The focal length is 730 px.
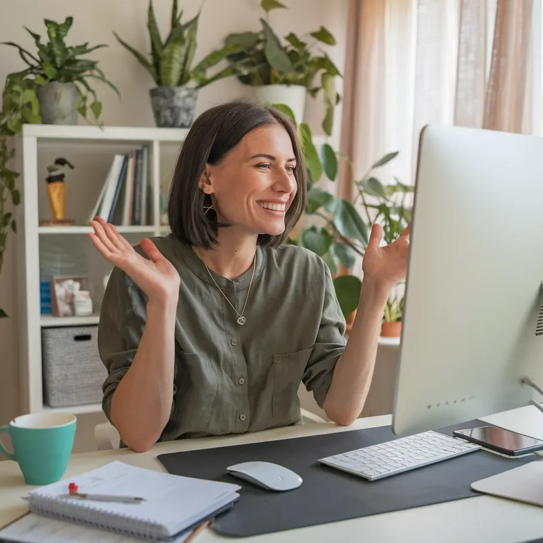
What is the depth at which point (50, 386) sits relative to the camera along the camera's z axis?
8.79 feet

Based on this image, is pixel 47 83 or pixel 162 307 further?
pixel 47 83

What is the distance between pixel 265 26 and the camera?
118 inches

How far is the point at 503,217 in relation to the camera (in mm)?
918

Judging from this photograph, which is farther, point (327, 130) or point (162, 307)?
point (327, 130)

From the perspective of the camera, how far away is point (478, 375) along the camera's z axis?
96 centimetres

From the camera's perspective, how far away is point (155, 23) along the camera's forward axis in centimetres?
290

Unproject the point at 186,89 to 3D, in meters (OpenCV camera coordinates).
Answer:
(-0.33, -0.71, 2.82)

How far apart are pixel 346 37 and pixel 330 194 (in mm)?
895

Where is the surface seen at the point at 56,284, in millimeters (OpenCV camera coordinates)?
(-814, 48, 2763)

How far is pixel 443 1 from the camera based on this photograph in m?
2.67

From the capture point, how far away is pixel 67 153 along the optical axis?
9.73ft

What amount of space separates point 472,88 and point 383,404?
1152 mm

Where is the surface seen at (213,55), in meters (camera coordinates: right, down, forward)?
(-0.23, -0.87, 2.94)

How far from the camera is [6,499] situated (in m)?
0.96

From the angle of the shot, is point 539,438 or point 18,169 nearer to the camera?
point 539,438

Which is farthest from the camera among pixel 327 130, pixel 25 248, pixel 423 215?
pixel 327 130

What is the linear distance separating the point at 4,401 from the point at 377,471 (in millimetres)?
2308

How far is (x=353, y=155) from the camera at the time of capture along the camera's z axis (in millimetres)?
3151

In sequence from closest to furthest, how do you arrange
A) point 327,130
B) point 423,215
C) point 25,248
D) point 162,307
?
point 423,215 → point 162,307 → point 25,248 → point 327,130

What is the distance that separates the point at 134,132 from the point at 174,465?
6.26ft

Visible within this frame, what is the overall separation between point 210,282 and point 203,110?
6.12 ft

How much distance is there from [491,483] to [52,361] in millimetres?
2000
